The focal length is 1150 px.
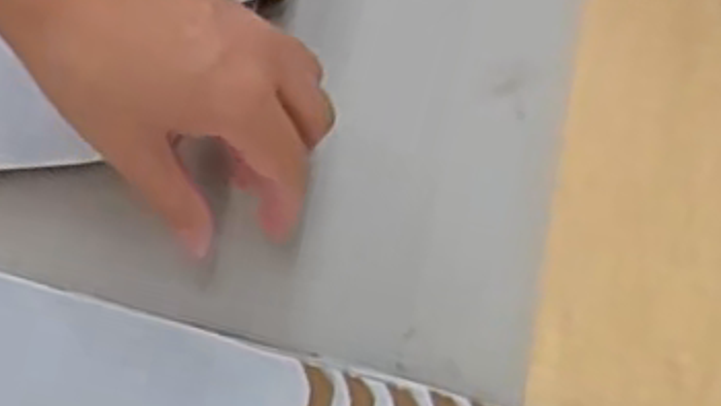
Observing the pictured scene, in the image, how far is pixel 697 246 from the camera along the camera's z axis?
481mm

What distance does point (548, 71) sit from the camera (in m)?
0.497

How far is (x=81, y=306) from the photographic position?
43.9cm

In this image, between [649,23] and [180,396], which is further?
[649,23]

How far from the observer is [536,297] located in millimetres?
473

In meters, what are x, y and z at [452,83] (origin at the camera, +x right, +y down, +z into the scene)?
(0.038, -0.050, 0.492)

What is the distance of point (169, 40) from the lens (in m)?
0.367

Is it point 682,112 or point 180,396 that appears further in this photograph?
point 682,112

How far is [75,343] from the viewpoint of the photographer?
0.435 meters

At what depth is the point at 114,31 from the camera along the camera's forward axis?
1.182 ft

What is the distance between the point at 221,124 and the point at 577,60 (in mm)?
181

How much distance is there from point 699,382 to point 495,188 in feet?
0.353

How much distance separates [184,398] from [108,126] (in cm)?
11.2

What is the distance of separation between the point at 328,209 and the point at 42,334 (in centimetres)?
12.7

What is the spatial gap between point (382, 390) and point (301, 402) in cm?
3.1

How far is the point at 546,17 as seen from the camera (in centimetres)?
50.2

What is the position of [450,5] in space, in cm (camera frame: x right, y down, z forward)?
(3.7, -8.4, 49.9)

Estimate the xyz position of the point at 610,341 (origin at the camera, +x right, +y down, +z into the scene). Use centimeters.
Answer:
(9.7, 5.4, 46.7)

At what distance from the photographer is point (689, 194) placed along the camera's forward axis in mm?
488

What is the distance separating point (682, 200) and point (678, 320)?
5.0cm
